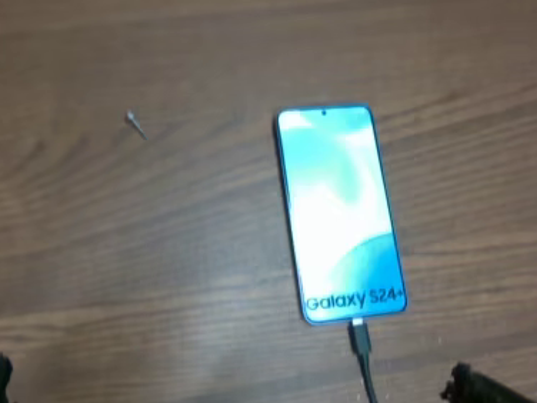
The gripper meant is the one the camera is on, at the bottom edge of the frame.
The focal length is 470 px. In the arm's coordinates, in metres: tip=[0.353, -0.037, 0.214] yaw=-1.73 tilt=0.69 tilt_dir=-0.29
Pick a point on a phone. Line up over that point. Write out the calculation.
Phone: pixel (337, 203)
Spot straight below the gripper: (195, 351)
Offset right in the image ≈ 0.099 m
Offset up in the image ≈ 0.103 m
Image right, in the arm's axes = (cos(yaw), sin(yaw)) = (cos(-1.73), sin(-1.73)) = (-0.159, -0.987)
Image up, in the arm's axes = (-sin(yaw), cos(yaw)) = (0.987, -0.159)
Move = offset right × image right + offset up × image up = 0.099 × (-0.159, -0.987) + 0.103 × (0.987, -0.159) = (0.086, -0.114) m
Target = tip + move = (0.353, -0.037) + (0.086, -0.114) = (0.439, -0.151) m
Length of the move = √(0.086² + (-0.114)²) = 0.143 m
Lined up before moving (within 0.02 m)? 0.143 ≥ 0.02, so no
